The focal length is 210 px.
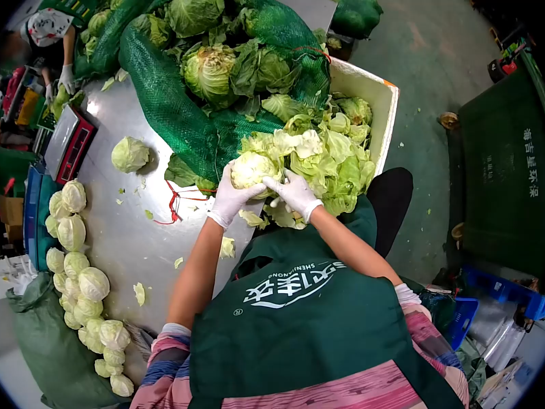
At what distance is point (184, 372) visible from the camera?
0.161 metres

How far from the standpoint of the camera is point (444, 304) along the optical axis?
0.787 m

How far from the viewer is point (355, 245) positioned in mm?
351

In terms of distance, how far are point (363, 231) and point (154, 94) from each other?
589mm

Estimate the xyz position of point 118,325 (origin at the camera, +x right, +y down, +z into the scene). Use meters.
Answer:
(-0.577, 0.457, 0.525)

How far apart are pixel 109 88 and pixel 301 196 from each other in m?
0.953

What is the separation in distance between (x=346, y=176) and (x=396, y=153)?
0.990m

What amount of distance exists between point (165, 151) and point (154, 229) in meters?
0.246

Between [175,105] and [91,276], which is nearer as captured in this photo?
[175,105]

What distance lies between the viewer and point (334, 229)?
376 millimetres

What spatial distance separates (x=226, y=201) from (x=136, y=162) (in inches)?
13.59

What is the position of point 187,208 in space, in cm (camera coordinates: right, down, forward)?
(-24.1, 1.1, 56.2)

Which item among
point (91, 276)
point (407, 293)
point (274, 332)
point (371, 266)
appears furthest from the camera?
point (91, 276)

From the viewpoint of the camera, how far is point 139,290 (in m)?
0.570

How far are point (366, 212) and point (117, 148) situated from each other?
71.9 cm

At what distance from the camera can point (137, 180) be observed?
1.901 feet

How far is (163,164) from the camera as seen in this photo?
0.573 m

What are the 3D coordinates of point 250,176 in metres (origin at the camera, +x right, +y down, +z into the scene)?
(-0.047, -0.060, 0.442)

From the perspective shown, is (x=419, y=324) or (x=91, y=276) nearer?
(x=419, y=324)

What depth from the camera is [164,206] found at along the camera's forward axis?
0.569m

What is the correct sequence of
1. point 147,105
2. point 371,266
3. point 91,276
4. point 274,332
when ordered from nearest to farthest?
point 274,332
point 371,266
point 147,105
point 91,276

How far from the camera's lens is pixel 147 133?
592 millimetres

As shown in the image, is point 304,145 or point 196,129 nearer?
point 196,129
